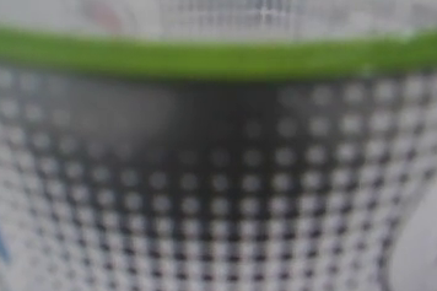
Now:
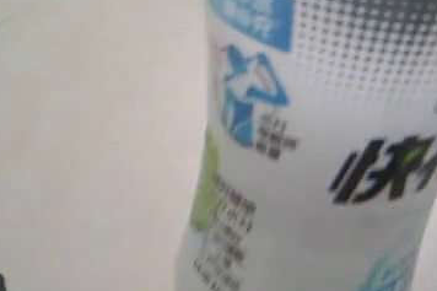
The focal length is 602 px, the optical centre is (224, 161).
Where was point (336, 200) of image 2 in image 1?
out of view
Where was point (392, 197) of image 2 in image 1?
out of view
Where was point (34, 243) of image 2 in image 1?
out of view
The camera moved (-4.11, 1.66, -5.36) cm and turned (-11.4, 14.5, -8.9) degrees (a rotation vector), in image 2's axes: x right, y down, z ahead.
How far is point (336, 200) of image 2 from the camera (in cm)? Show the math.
Match in image 1: out of view, so can't triangulate
Depth ≈ 12.2 cm
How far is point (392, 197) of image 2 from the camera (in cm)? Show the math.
Match in image 1: out of view, so can't triangulate
Depth ≈ 12.3 cm
